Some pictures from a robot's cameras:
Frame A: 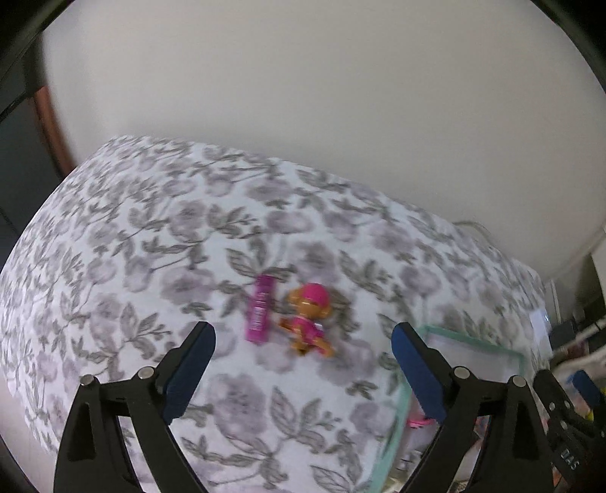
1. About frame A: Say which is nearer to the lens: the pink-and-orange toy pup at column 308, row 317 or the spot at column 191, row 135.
The pink-and-orange toy pup at column 308, row 317
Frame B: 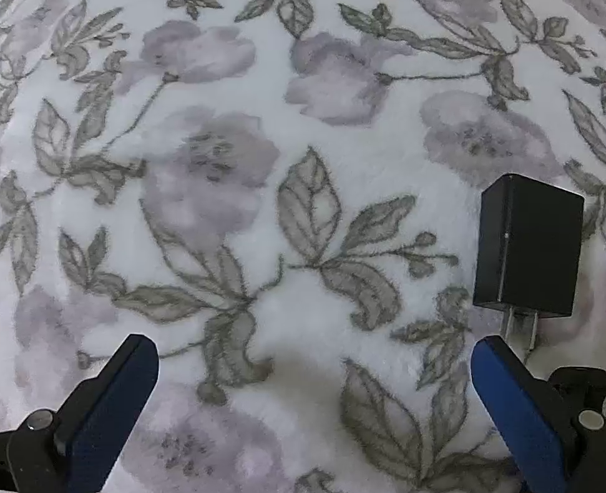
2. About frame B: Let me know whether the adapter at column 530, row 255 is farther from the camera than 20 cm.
Nope
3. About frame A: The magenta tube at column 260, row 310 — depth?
25.2 cm
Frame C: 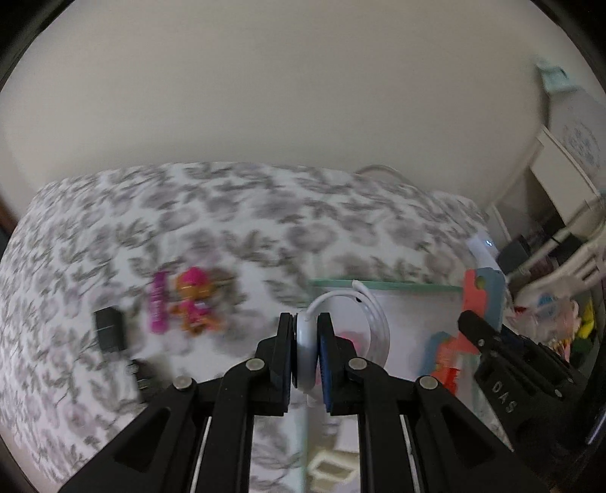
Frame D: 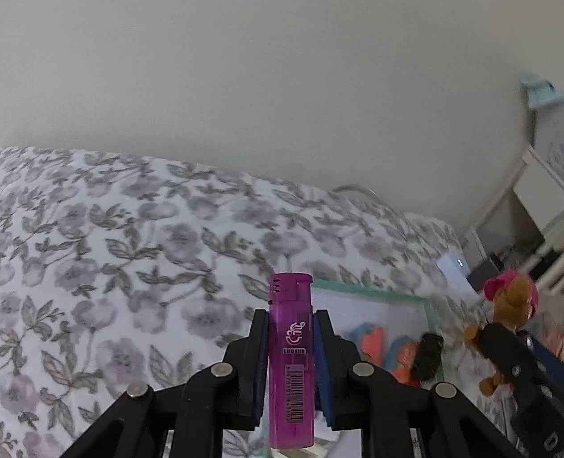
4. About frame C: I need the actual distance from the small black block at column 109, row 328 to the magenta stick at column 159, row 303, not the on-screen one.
7.7 cm
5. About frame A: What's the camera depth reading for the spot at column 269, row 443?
18.4 cm
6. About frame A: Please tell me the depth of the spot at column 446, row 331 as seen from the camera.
23.9 cm
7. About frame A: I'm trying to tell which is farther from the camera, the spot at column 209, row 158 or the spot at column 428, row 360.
The spot at column 209, row 158
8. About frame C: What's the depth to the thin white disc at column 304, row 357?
9.6 cm
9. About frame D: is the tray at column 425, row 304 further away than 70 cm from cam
Nope
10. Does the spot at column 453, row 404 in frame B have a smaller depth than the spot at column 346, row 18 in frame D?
Yep
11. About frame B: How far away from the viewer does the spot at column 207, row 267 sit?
15.5 cm
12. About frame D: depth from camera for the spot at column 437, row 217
60.3 cm
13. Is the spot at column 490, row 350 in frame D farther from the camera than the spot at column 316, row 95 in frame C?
Nope
